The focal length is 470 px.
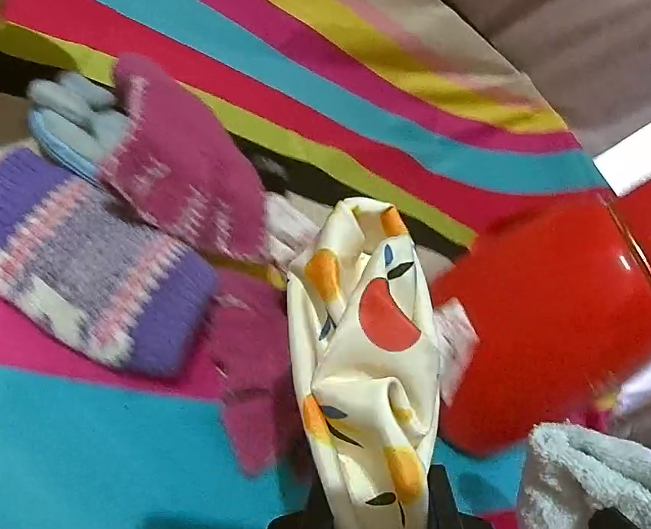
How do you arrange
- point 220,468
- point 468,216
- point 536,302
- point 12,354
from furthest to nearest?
point 468,216 → point 536,302 → point 220,468 → point 12,354

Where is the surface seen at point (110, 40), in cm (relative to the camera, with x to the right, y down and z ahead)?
(-17.5, -18.8, 32.4)

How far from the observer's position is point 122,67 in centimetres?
24.4

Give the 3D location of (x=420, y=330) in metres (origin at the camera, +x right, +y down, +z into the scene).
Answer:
(0.024, 0.017, 0.117)

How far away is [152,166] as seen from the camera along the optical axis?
0.207 metres

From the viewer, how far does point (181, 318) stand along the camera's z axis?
0.634ft

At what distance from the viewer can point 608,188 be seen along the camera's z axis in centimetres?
52.1

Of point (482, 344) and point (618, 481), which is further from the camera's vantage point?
point (482, 344)

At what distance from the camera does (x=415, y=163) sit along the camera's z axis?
1.764 feet

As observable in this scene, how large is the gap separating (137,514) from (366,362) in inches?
4.63

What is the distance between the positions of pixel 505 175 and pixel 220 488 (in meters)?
0.538

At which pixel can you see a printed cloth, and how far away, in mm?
(371, 360), 111 mm

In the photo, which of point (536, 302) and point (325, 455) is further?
point (536, 302)

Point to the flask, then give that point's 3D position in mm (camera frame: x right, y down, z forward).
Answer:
(577, 307), at (134, 19, 225)

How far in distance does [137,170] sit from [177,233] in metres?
0.037

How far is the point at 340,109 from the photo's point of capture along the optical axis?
0.496m

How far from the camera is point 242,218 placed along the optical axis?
0.246 meters

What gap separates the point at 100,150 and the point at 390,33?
0.411 m

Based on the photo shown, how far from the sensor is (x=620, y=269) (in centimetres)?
21.4
